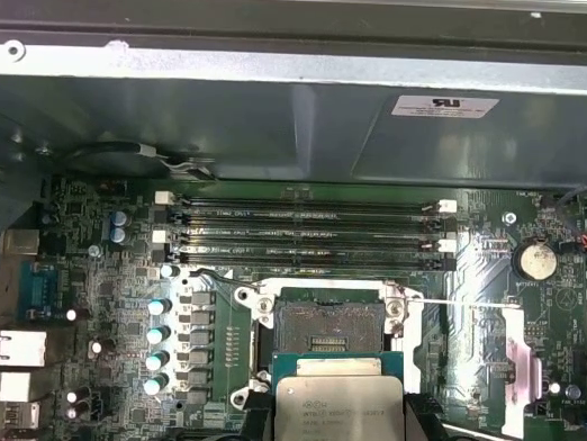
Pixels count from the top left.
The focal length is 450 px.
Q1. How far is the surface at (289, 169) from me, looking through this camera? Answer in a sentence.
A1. Measured from the camera, the surface at (289, 169) is 9.0 in away.

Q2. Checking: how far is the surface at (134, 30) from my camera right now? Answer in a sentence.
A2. The surface at (134, 30) appears at a camera distance of 4.0 in.

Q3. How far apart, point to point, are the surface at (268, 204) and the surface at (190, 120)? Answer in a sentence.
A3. The distance of the surface at (268, 204) from the surface at (190, 120) is about 3.7 in.

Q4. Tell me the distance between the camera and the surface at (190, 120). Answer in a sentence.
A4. From where the picture was taken, the surface at (190, 120) is about 6.4 in away.

